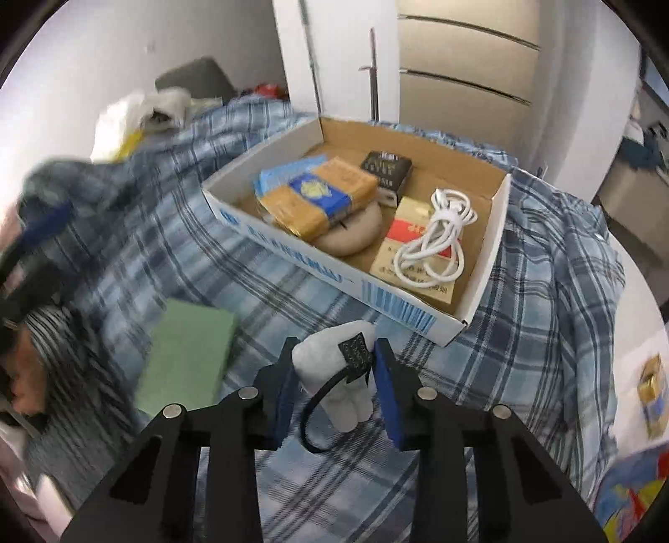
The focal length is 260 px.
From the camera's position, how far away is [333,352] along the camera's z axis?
0.348 feet

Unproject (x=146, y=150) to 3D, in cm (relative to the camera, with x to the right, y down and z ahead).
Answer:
(-30.0, -20.6, 29.2)

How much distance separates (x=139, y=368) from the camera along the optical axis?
15.7cm

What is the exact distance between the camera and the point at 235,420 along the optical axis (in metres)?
0.064

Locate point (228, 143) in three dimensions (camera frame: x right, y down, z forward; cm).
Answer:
(-14.8, -19.0, 30.5)

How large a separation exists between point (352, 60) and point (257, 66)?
202.3cm

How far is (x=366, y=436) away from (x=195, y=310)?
0.148 metres

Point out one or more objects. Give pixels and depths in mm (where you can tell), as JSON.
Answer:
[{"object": "black pack", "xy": [387, 167], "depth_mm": 231}, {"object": "coiled white cable", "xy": [435, 238]}, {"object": "green sponge", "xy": [188, 357], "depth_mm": 154}, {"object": "shallow cardboard box", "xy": [389, 299], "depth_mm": 149}, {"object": "small white plush toy", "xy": [335, 372], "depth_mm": 105}, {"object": "gold-and-blue packet", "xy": [318, 196], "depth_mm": 186}]

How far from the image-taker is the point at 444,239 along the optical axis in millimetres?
153

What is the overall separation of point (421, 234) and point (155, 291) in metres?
0.235

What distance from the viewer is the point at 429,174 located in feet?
0.832

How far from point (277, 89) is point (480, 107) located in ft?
8.377

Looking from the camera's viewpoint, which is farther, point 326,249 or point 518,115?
point 518,115

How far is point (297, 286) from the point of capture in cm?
19.1

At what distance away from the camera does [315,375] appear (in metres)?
0.104

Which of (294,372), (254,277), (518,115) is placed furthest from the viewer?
(518,115)

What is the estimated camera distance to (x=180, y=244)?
230 millimetres

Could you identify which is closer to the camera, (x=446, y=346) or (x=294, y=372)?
(x=294, y=372)
